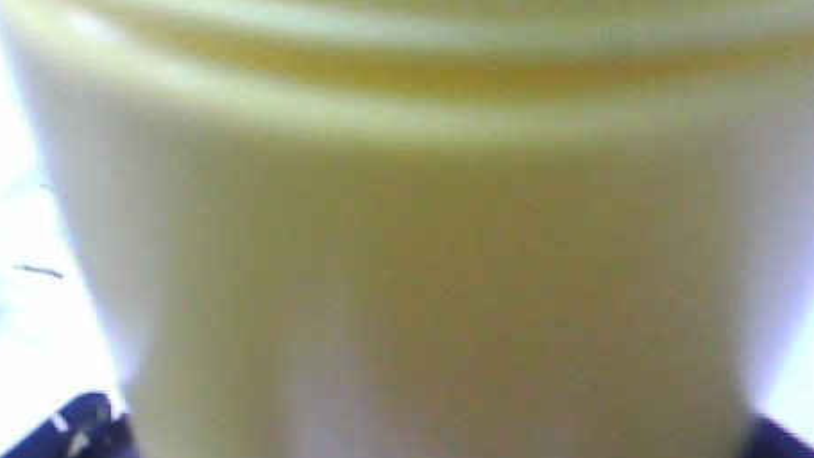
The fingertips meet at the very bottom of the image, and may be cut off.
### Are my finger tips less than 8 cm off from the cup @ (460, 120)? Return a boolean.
True

